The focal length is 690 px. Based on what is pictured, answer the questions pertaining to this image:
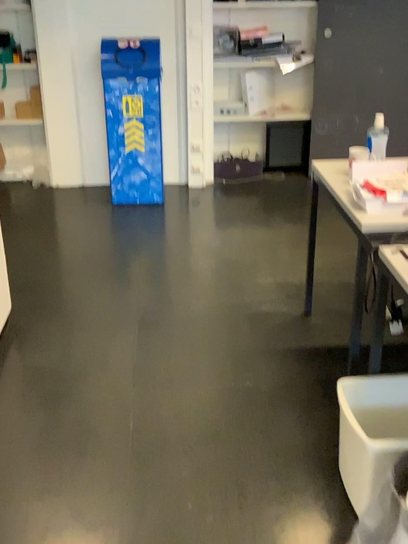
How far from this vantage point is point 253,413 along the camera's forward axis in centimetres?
252

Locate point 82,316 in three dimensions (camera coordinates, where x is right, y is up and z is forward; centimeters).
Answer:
(-57, -21, 325)

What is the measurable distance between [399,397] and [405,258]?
0.47 metres

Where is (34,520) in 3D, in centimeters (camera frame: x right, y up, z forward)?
(-50, -74, 207)

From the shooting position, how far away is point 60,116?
4961 mm

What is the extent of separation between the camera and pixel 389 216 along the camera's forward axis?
228 centimetres

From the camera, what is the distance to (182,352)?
9.65 feet

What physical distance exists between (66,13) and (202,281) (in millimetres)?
2291

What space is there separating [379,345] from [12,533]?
1.55m

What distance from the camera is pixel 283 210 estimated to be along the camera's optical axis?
15.2ft

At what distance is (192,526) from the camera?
80.2 inches

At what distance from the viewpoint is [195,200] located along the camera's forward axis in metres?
4.84

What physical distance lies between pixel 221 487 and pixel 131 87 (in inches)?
117

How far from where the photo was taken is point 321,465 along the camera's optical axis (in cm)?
226

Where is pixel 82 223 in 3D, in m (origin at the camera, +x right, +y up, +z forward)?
(-0.78, 0.32, 4.45)

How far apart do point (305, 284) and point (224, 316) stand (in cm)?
41

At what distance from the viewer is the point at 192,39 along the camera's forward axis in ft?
15.7

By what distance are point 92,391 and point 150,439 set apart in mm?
392
